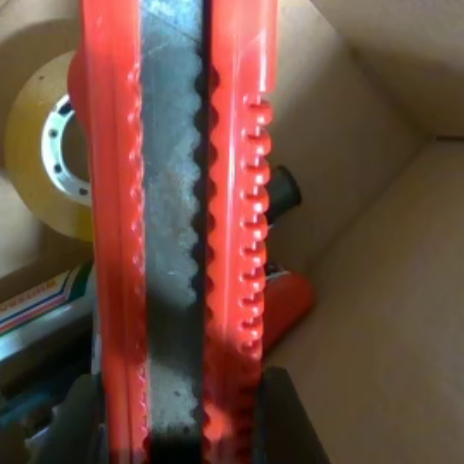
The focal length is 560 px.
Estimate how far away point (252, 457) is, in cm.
6.6
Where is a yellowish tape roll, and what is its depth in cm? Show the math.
Pixel: (54, 192)
Endpoints: (33, 75), (55, 230)
Span in pixels = sqrt((55 - 33)^2 + (230 - 75)^2) = 157 px
Real span ≈ 4.4 cm
Depth = focal length * real span / span in pixels = 560 * 4.4 / 157 = 15.7 cm
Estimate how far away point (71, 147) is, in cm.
15.3
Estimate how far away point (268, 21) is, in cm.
6.3
